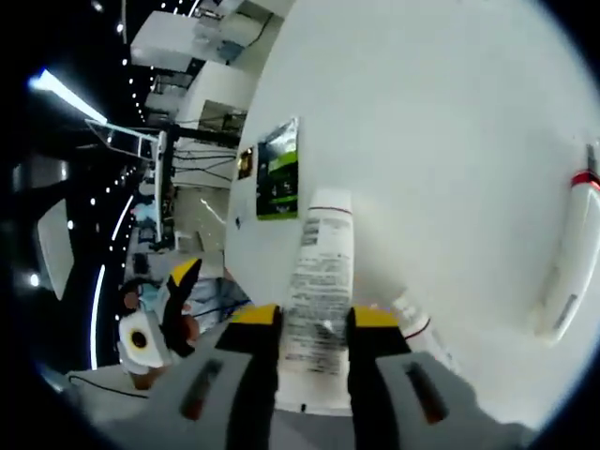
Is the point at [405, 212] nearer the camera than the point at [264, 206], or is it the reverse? the point at [405, 212]
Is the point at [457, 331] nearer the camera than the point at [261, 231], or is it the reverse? the point at [457, 331]
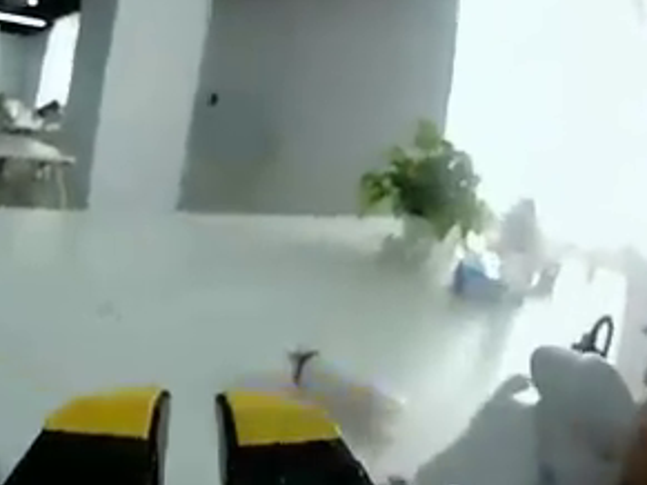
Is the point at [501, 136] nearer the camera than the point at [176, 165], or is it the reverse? the point at [501, 136]
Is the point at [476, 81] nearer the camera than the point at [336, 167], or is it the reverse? the point at [476, 81]
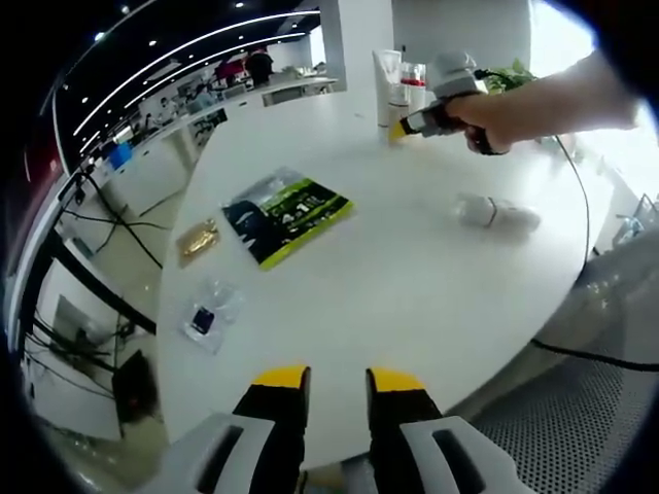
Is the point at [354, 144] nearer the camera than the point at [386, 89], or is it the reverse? the point at [386, 89]
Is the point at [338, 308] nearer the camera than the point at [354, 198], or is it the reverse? the point at [338, 308]
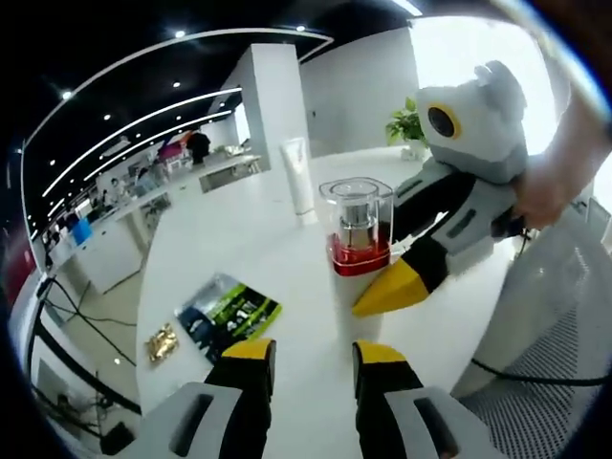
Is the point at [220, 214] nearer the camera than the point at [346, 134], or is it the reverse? the point at [220, 214]
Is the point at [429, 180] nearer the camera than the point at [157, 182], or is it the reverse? the point at [429, 180]
